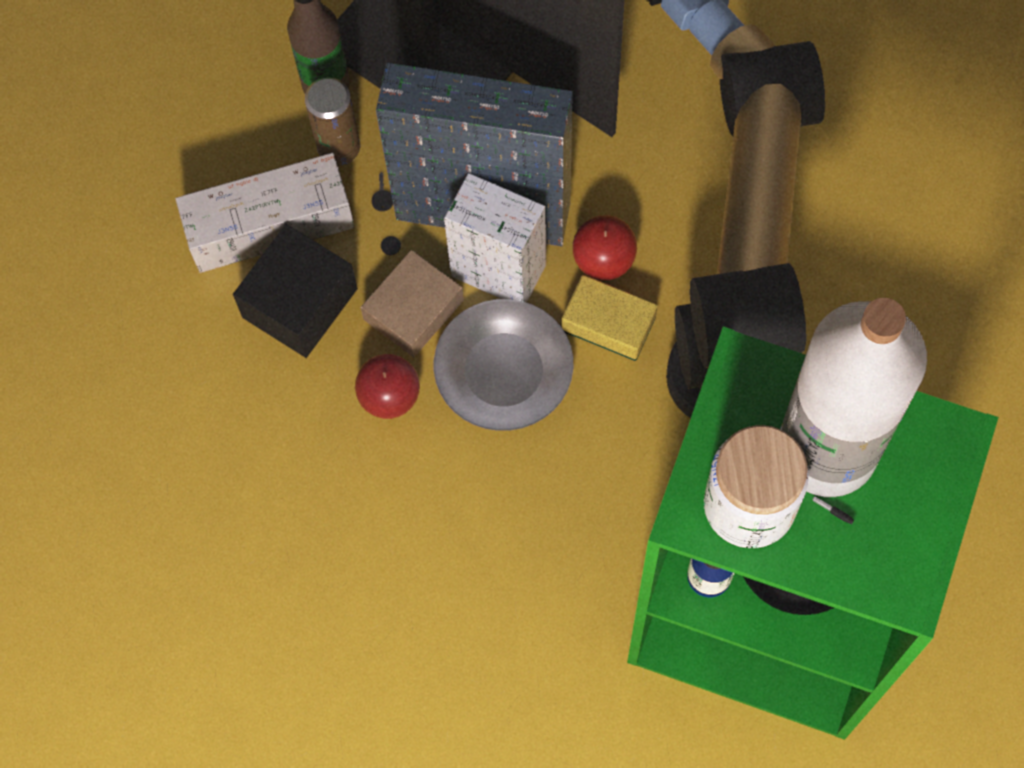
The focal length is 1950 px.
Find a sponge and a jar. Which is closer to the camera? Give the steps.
Sponge: pixel (609, 317), depth ~ 226.4 cm
Jar: pixel (756, 486), depth ~ 156.9 cm
Comparison: 156.9 < 226.4
Closer: jar
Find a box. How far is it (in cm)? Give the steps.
Location: (412, 303)
Endpoints: (384, 335), (440, 271)
Span in the image = sqrt((440 - 384)**2 + (335 - 271)**2) = 85 px
Physical span ~ 10.0 cm
Depth = focal length * physical span / span in the image = 1950 * 10.0 / 85 = 229.4 cm
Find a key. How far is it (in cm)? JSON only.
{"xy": [382, 197], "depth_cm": 236.2}
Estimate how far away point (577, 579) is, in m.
2.20
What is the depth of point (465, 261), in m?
2.26
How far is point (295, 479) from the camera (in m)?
2.25
